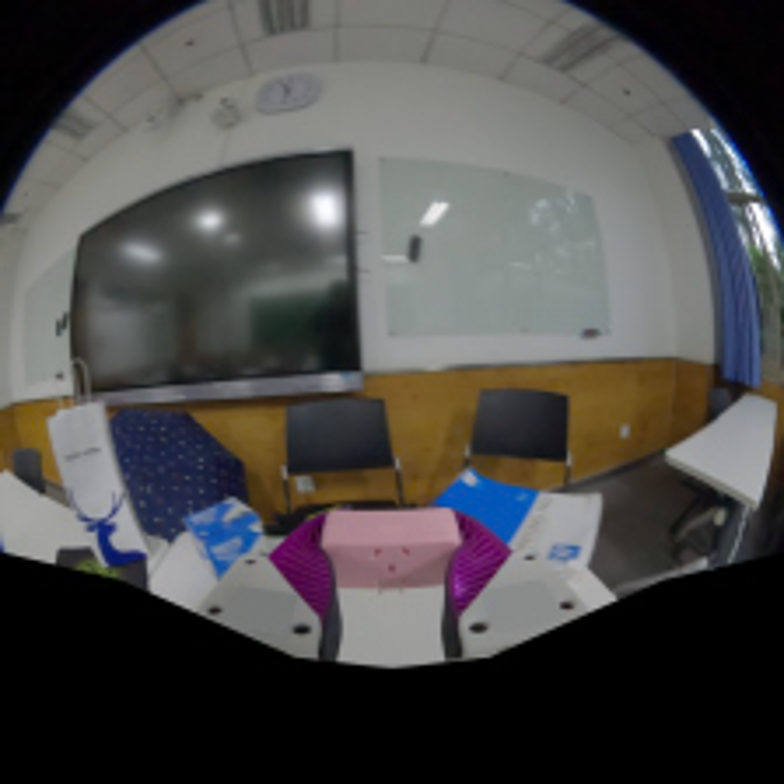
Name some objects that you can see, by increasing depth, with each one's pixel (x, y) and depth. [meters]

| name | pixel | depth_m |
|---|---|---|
| blue and white package | [225, 530] | 0.371 |
| blue folder | [488, 502] | 0.537 |
| large black monitor | [239, 281] | 1.180 |
| black chair | [337, 435] | 1.227 |
| black chair | [509, 421] | 1.267 |
| glass whiteboard | [467, 250] | 1.423 |

